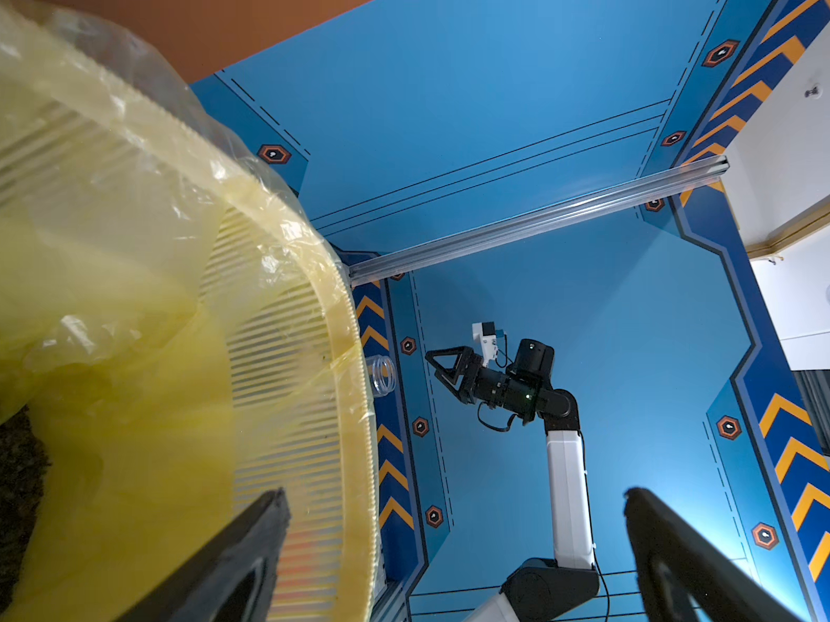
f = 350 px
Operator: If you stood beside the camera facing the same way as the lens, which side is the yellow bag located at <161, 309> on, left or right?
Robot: left
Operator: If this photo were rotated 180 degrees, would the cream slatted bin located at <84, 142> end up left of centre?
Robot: no
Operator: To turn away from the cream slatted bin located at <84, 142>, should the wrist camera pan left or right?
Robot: right
